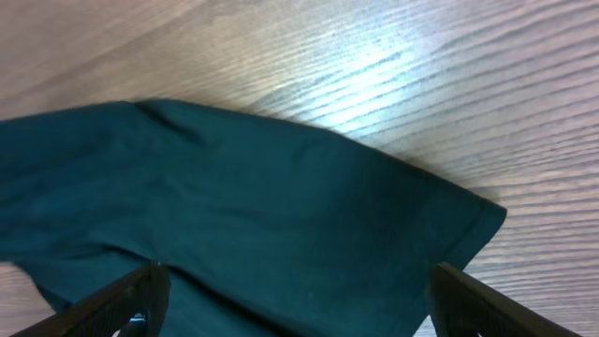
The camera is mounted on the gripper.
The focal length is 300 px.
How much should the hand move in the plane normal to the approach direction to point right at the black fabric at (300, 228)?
Right 0.1 inches; down 4.1 inches.
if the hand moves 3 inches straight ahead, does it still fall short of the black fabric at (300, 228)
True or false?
True.
